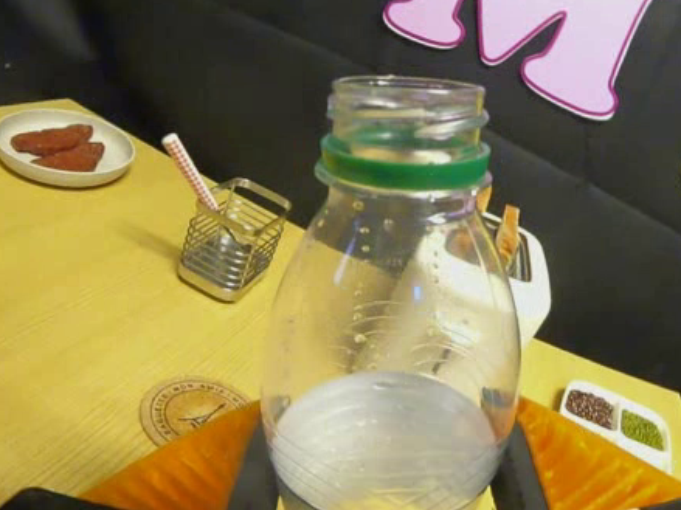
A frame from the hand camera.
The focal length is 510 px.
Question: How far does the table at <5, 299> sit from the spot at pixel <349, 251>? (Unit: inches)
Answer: About 15.9 inches

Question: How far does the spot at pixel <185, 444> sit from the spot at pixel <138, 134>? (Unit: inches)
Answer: About 32.1 inches

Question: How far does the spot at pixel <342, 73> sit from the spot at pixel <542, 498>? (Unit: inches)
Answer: About 26.4 inches

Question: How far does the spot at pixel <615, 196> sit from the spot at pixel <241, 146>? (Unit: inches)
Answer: About 21.9 inches

